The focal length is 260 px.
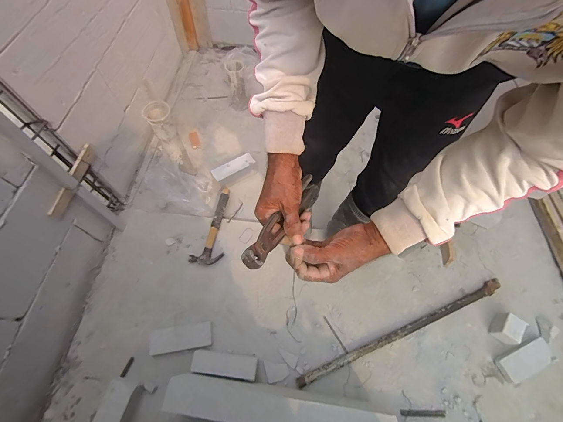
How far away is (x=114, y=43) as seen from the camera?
1010 mm

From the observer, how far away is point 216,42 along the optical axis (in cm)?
165.4

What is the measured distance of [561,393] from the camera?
2.912 feet

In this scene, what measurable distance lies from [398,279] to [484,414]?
0.487 m

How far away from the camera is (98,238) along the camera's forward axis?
3.269ft

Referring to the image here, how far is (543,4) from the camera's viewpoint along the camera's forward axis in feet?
0.426

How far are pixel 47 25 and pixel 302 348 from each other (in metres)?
1.257

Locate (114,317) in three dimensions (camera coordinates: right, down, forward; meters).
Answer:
(-0.586, 0.373, 0.925)

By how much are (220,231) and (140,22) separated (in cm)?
98.4

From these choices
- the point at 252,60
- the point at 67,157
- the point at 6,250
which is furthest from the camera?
the point at 252,60

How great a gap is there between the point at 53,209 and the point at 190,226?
44.6 centimetres

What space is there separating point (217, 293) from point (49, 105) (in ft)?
2.526

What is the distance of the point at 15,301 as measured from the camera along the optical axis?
69.8cm

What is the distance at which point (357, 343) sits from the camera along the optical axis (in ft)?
3.045

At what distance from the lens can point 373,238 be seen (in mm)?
376

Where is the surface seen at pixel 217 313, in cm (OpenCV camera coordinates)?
(-22.8, 36.5, 94.2)

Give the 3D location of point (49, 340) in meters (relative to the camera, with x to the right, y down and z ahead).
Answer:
(-0.715, 0.398, 0.811)

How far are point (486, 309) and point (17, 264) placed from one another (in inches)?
60.26

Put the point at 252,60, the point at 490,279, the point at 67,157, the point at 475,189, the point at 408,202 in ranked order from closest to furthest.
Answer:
1. the point at 475,189
2. the point at 408,202
3. the point at 67,157
4. the point at 490,279
5. the point at 252,60

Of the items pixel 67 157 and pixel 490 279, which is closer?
pixel 67 157

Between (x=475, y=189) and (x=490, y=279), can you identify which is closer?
(x=475, y=189)

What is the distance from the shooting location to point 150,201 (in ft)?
3.975

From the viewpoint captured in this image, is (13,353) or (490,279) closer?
(13,353)
